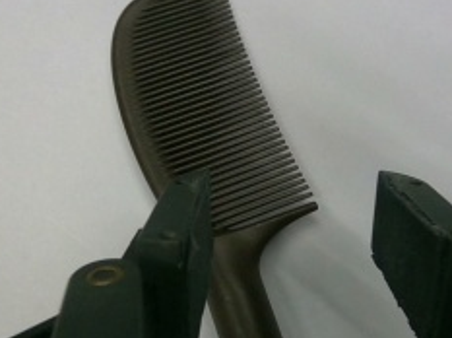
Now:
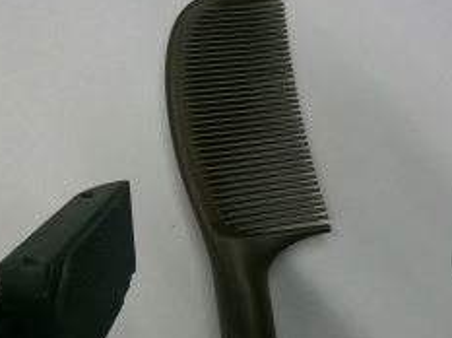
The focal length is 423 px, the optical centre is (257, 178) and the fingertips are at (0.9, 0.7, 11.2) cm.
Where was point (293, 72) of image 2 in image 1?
[247, 52]
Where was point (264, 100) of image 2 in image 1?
[222, 86]
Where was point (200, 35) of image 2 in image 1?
[143, 35]
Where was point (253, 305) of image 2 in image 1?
[248, 305]
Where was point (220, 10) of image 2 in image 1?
[158, 6]
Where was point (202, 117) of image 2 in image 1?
[158, 113]
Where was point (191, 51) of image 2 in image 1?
[136, 51]
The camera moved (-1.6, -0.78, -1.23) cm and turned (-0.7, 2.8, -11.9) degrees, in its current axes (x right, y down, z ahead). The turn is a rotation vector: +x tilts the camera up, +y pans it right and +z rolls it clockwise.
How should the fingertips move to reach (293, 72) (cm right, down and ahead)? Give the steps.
In image 1: (247, 52)
Lens distortion: small
With the camera's turn undone = (247, 52) rotated by (0.7, -2.8, 11.9) degrees = (253, 45)
Disparity in x = 253 - 293 = -40 px
Pixels from centre = 253 - 257 = -4 px
Depth = (focal length * move right - pixels from centre * move ahead) / disparity = (423 * (-1.6) - (-4) * (-1.23)) / (-40) = (-676.8 - 4.92) / (-40) = -681.72 / (-40) = 17.0 cm
Right of the camera = (x - centre x) * depth / focal length = (293 - 257) * 17.0 / 423 = 1.4 cm
Down from the camera = (y - centre y) * depth / focal length = (72 - 178) * 17.0 / 423 = -4.3 cm
From the fingertips = (right, down, depth) - fingertips = (1.4, -4.3, 17.0) - (0.9, 0.7, 11.2) = (0.5, -5.0, 5.8) cm
Between the fingers? no
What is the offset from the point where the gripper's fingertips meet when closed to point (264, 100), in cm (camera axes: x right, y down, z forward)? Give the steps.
In image 1: (222, 86)
Lens distortion: small
With the camera's turn undone = (222, 86) rotated by (0.7, -2.8, 11.9) degrees = (222, 73)
Disparity in x = 222 - 264 = -42 px
Pixels from centre = 222 - 257 = -35 px
Depth = (focal length * move right - pixels from centre * move ahead) / disparity = (423 * (-1.6) - (-35) * (-1.23)) / (-42) = (-676.8 - 43.05) / (-42) = -719.85 / (-42) = 17.1 cm
Right of the camera = (x - centre x) * depth / focal length = (264 - 257) * 17.1 / 423 = 0.3 cm
Down from the camera = (y - centre y) * depth / focal length = (100 - 178) * 17.1 / 423 = -3.2 cm
From the fingertips = (right, down, depth) - fingertips = (0.3, -3.2, 17.1) - (0.9, 0.7, 11.2) = (-0.6, -3.9, 5.9) cm
Between the fingers? no
